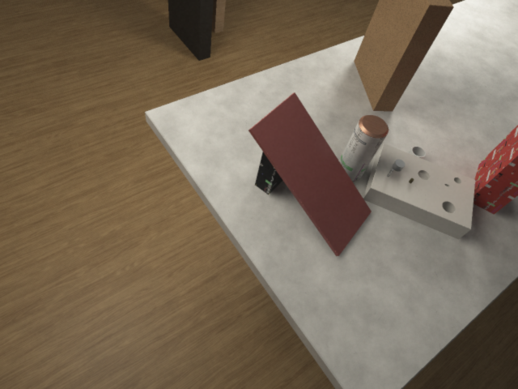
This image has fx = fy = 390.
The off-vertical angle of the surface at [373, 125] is 90 deg.
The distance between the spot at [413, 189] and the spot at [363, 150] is 130 mm.
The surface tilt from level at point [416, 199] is 0 deg.
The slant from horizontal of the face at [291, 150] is 33 deg.
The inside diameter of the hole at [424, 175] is 23 mm.
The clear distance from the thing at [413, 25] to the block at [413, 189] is 134 mm.
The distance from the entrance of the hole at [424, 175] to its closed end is 7 mm.
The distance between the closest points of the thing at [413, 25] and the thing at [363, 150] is 173 mm.
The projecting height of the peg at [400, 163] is 13 mm.
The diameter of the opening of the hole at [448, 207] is 25 mm.
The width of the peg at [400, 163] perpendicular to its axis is 19 mm.
